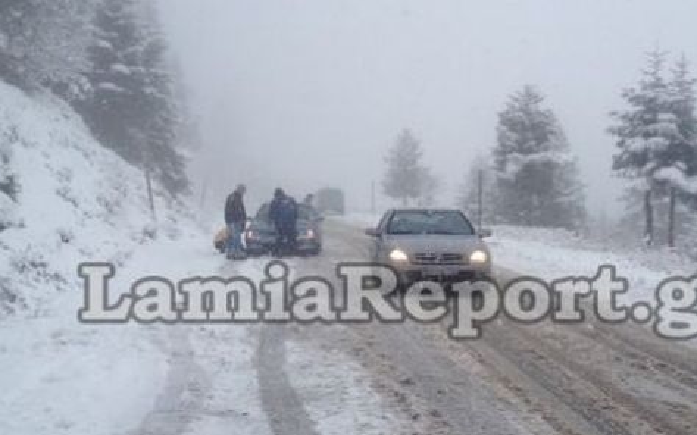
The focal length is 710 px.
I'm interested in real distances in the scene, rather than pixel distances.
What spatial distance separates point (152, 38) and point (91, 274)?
26.1 meters

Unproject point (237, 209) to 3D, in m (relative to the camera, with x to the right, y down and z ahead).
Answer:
(-2.94, -0.21, 19.47)

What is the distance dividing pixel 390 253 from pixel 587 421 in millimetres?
6623

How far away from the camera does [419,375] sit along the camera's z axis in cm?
773

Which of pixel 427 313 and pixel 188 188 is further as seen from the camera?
pixel 188 188

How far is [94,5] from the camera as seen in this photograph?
132ft

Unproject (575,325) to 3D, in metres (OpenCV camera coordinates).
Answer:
(3.36, 1.60, 10.18)

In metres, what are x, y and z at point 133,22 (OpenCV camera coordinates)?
(-10.37, -9.45, 36.17)

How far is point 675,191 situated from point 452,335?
27.2m

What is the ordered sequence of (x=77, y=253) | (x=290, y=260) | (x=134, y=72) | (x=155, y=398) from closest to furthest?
(x=155, y=398)
(x=77, y=253)
(x=290, y=260)
(x=134, y=72)

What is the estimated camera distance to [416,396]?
6.98 metres

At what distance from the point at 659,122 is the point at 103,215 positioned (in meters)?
24.6

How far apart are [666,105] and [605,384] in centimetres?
2871

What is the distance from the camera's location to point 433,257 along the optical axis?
12.2 m

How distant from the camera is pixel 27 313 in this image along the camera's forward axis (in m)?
10.6

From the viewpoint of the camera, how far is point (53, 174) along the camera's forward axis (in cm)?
2004

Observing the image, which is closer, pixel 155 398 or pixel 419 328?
pixel 155 398

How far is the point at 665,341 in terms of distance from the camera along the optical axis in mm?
9203

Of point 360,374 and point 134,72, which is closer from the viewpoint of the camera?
point 360,374

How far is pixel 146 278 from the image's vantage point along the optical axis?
14.5 m

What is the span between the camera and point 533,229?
104ft

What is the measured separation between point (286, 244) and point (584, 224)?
36819mm

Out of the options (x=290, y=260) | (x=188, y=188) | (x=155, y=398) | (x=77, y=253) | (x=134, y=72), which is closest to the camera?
(x=155, y=398)
